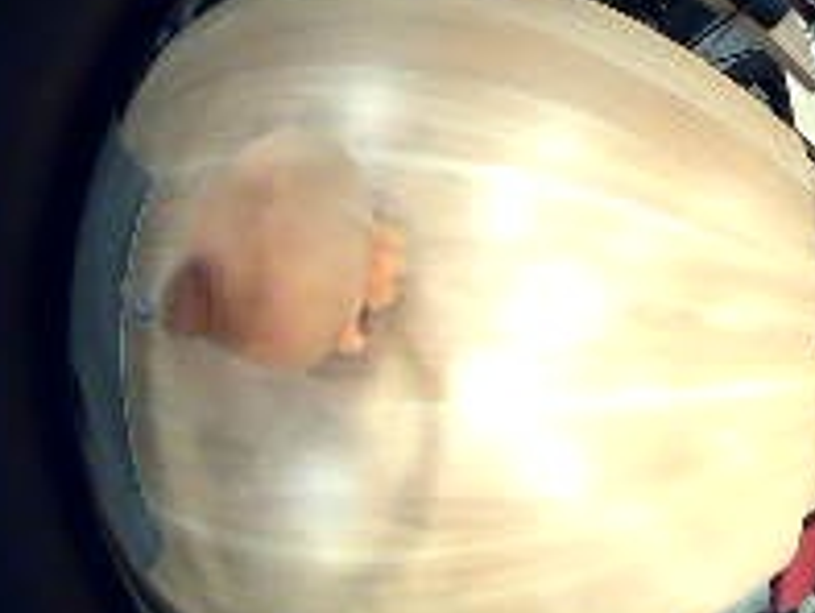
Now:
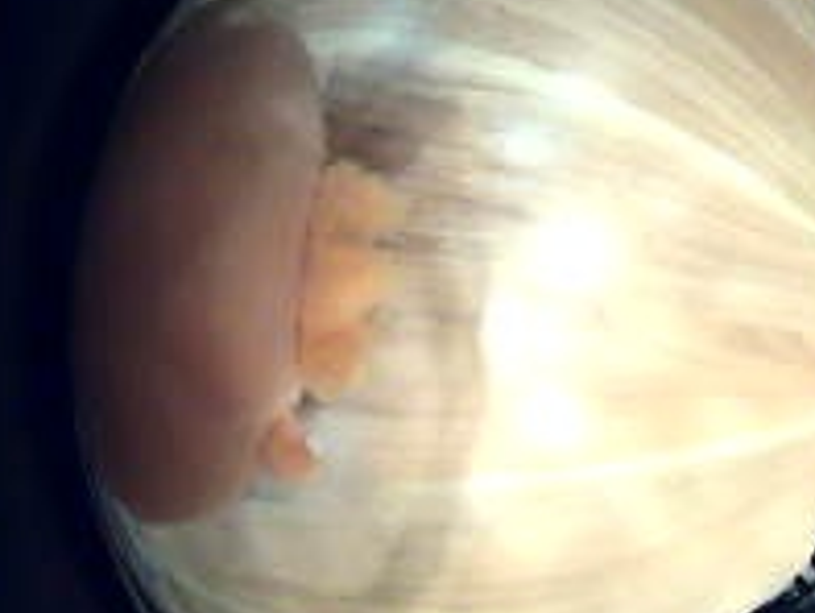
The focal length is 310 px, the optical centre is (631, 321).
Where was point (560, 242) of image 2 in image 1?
[485, 254]
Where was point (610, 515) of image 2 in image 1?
[537, 442]
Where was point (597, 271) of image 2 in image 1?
[508, 269]
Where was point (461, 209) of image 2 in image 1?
[431, 240]
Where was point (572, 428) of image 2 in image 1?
[501, 367]
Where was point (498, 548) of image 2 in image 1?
[455, 461]
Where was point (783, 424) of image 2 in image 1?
[692, 385]
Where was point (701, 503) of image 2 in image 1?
[621, 446]
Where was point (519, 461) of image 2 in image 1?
[467, 388]
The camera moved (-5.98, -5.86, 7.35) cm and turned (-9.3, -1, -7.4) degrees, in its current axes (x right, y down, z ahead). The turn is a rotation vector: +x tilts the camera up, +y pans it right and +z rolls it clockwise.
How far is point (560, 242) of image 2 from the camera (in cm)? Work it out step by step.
Match in image 1: (485, 254)
Lens distortion: too large to triangulate
Estimated depth ≈ 11.1 cm
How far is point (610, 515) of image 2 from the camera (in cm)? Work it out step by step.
Match in image 1: (537, 442)
Lens distortion: too large to triangulate
Estimated depth ≈ 14.6 cm
